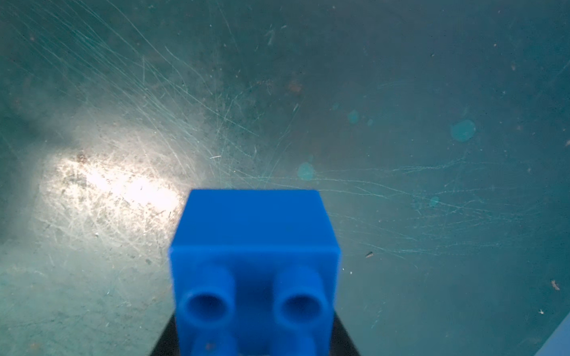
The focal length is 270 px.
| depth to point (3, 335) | 17.1 cm |
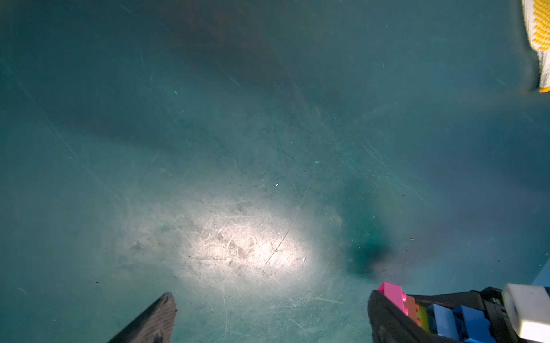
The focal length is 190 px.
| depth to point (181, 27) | 12.5 cm |
